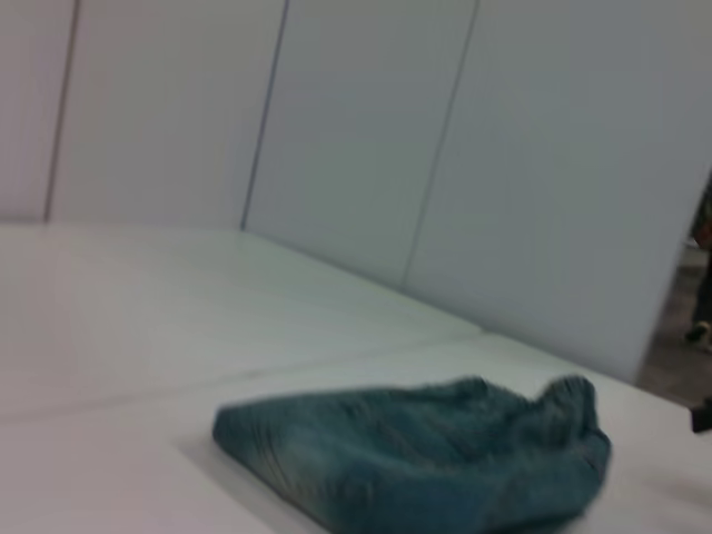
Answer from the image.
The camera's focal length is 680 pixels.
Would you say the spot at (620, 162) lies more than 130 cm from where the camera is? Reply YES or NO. NO
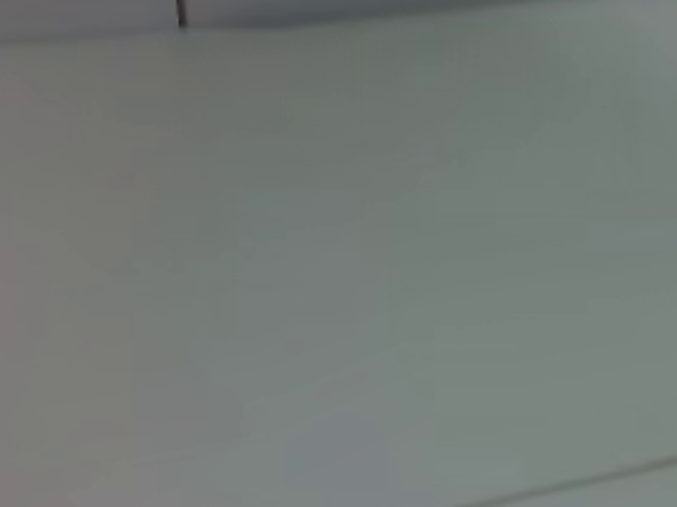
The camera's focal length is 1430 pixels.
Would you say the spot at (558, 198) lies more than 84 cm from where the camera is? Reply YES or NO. NO
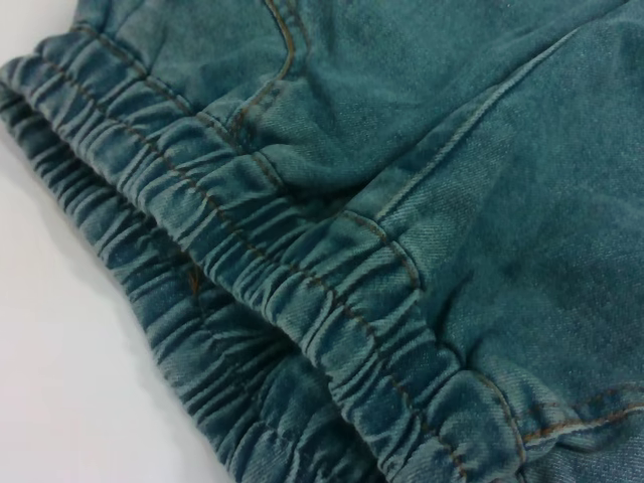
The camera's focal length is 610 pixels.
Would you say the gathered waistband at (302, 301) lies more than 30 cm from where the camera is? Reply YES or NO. NO
